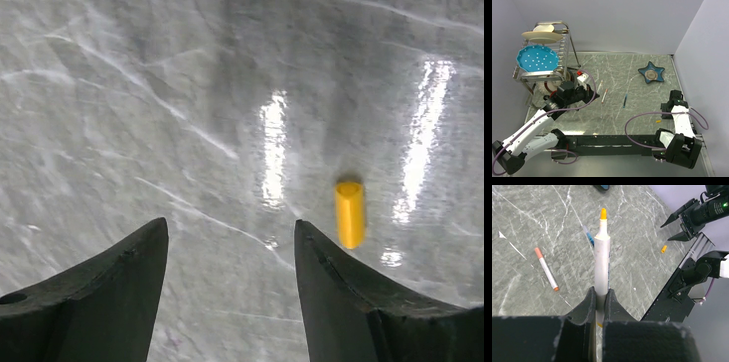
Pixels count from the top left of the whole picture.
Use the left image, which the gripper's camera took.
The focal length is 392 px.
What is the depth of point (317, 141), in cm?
16.5
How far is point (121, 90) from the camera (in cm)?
17.4
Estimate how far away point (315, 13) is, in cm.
13.6
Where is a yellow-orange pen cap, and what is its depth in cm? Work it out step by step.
Location: (349, 213)
Opposite edges: (337, 215), (363, 214)
Size in the image = sqrt((363 - 337)**2 + (215 - 214)**2) = 26 px
Real size ~ 1.2 cm
Depth = focal length * real size / size in the image = 392 * 1.2 / 26 = 18.1 cm
